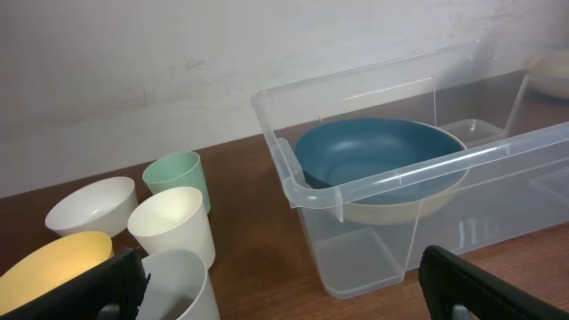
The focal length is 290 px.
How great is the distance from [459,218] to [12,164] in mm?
731

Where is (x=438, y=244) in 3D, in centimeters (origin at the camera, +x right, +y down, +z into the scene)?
(13.7, 7.5, 25.8)

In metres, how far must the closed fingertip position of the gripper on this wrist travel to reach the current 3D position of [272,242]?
0.26

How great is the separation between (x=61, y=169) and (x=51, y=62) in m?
0.20

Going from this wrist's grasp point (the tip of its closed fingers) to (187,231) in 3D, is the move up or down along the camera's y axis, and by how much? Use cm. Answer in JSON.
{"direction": "down", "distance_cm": 3.3}

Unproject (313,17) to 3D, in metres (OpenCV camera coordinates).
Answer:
(0.052, -0.273, 0.548)

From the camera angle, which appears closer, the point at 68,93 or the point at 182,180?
the point at 182,180

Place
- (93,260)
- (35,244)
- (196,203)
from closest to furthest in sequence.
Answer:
(196,203) < (93,260) < (35,244)

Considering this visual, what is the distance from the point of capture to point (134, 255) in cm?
9.1

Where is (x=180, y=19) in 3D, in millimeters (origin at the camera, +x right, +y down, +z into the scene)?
(-186, -248, 502)

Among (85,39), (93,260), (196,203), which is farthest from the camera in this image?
(85,39)

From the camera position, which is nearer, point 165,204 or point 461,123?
point 165,204

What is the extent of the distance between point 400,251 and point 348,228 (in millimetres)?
67

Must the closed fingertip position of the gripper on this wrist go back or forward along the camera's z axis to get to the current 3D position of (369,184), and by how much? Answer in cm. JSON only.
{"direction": "forward", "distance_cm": 9.2}

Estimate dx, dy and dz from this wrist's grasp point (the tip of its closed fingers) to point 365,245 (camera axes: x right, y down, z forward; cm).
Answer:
(6.5, 3.5, 13.6)

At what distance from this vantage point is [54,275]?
0.33 meters

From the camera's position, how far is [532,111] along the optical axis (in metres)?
0.40

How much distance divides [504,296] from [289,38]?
0.56 metres

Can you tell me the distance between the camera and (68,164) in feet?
1.85

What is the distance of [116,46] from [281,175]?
0.46m

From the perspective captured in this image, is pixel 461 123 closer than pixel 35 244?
No

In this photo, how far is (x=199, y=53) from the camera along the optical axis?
1.747 ft

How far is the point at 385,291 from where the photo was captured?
0.27 m

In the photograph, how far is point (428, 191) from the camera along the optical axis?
21.2 centimetres

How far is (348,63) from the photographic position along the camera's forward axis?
0.60 m

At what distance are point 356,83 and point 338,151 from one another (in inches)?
4.13

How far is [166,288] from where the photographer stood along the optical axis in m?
0.24
